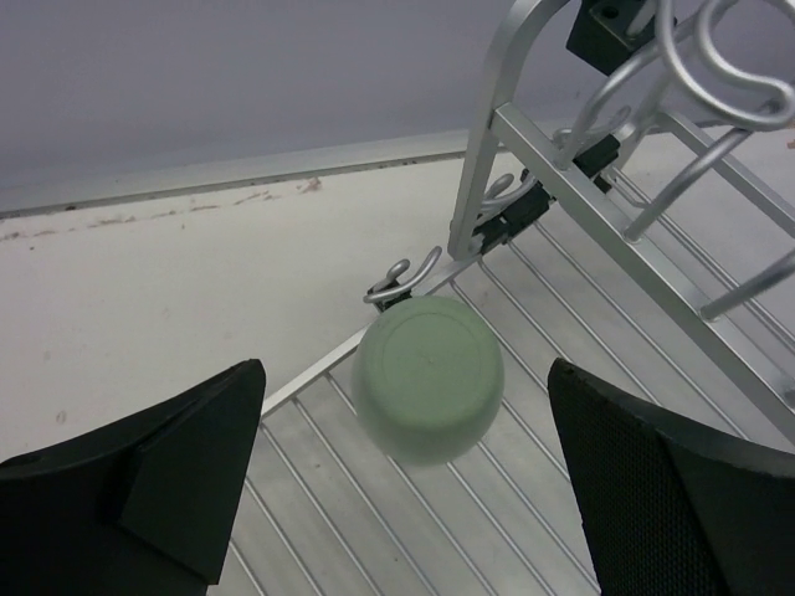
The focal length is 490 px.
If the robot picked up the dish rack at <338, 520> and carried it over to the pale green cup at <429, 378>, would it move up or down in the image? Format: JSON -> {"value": "up"}
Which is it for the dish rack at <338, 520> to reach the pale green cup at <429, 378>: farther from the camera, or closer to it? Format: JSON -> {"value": "closer"}
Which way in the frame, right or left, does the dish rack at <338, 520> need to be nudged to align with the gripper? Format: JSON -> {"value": "right"}
